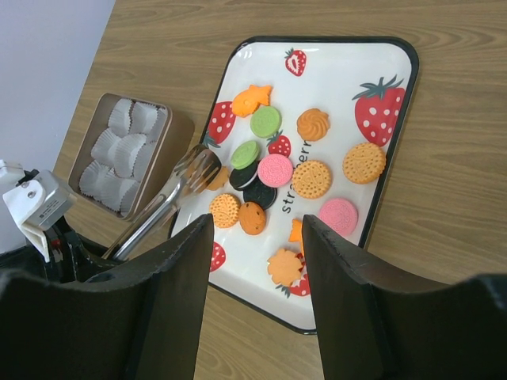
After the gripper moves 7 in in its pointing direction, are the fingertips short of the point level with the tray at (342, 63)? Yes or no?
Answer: Yes.
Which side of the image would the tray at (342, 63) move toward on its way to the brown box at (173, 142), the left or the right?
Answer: left
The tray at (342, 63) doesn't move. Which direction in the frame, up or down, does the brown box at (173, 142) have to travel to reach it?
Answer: up
